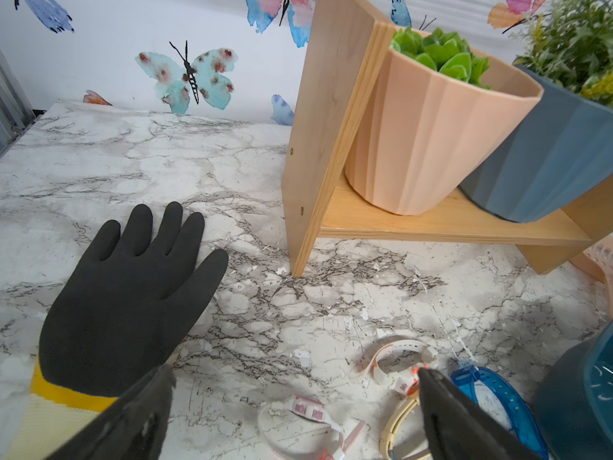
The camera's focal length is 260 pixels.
The point at (283,191) lies at roughly 14 inches from the camera.
As far as I can tell, the point at (187,317) is 8 inches from the camera.
Ranking the point at (307,370) and the point at (138,125) by depth, the farther comes out as the point at (138,125).
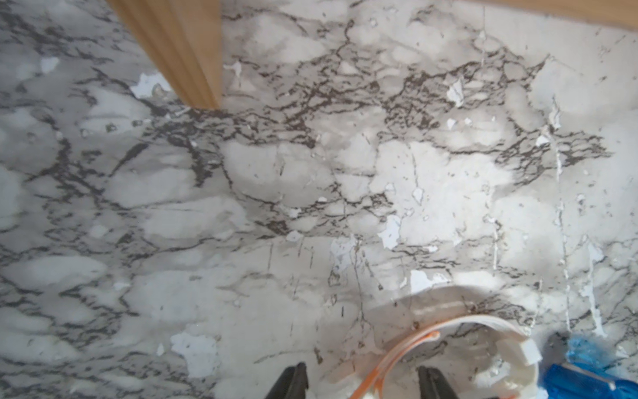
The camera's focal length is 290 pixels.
The point at (451,206) lies at roughly 5 inches from the camera.
As far as I can tell, the point at (511,19) is 5 inches from the camera.
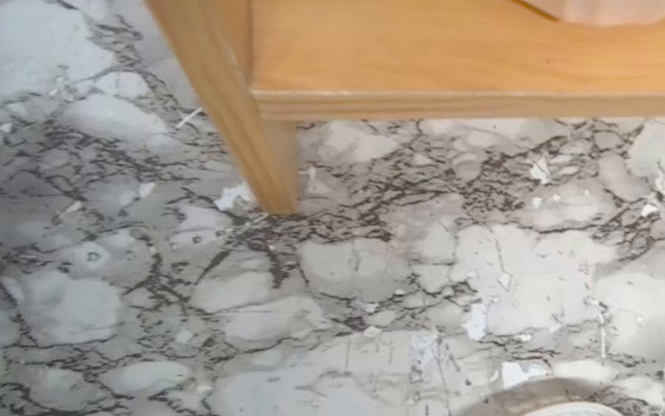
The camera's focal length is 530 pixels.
The point at (599,169) lies at roughly 8 inches from the camera.
As far as I can tell, the point at (615,341) is 7 inches from the camera.
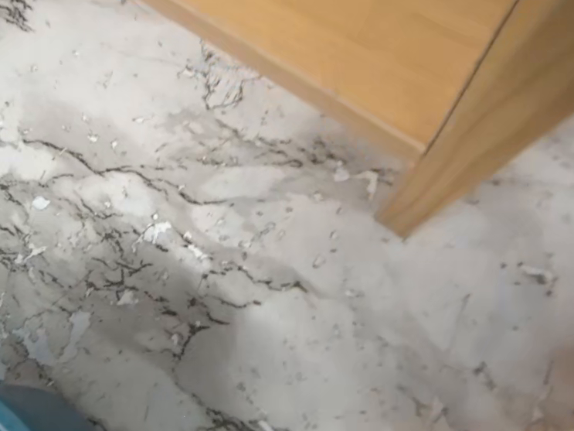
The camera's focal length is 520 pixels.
The point at (45,333) lies at roughly 7 inches from the camera.
As far as I can tell, the point at (92,149) is 8 inches from the camera.
